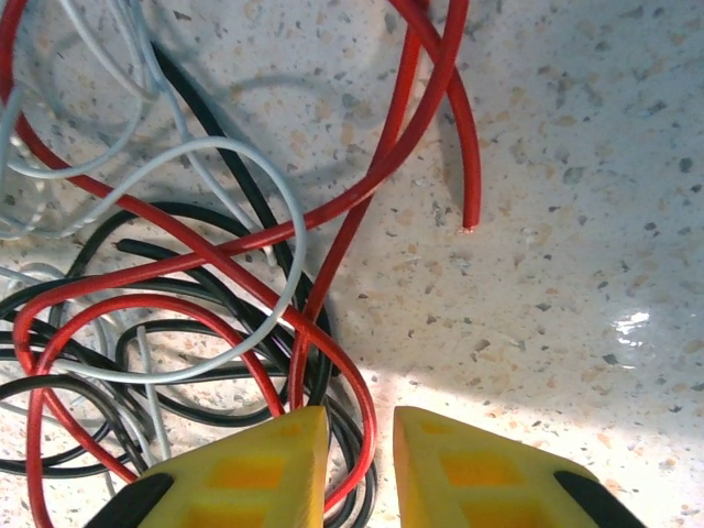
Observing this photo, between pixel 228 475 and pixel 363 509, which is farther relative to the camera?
pixel 363 509

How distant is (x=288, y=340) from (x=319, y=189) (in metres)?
0.039

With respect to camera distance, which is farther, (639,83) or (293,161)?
(293,161)

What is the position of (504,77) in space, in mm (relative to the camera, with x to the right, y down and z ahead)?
(27, -35, 78)

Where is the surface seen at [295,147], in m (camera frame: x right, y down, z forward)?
(-0.013, -0.026, 0.093)

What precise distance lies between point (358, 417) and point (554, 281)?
0.060 metres

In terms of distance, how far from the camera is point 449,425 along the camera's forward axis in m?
0.080

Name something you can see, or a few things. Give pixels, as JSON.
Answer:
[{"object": "black cable", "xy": [237, 165]}, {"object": "red cable", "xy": [468, 143]}]

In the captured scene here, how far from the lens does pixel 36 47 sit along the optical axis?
103mm

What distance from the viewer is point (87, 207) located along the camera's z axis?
11.5cm

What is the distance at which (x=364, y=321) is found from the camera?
0.103m

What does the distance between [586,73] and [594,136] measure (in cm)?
1.1

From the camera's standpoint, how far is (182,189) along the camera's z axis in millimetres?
105

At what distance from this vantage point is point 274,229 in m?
0.091

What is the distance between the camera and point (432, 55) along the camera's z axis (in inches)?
3.04

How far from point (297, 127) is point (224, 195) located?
0.024 metres

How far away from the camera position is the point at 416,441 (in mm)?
73

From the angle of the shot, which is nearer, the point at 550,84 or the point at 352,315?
the point at 550,84
